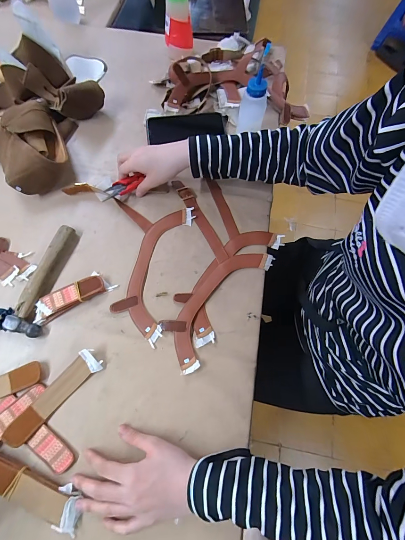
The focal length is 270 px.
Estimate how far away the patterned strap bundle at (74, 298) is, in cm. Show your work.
Edge pixels: (33, 321), (108, 283)
Real size ≈ 13.7 cm
Apparent size = √((108 − 33)² + (321 − 283)²) = 84 px
Distance = focal length × real size / apparent size = 270 × 13.7 / 84 = 44.0 cm
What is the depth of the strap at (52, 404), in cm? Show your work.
Edge pixels: (3, 443), (95, 354)
Real size ≈ 18.5 cm
Apparent size = √((95 − 3)² + (443 − 354)²) = 128 px
Distance = focal length × real size / apparent size = 270 × 18.5 / 128 = 39.0 cm
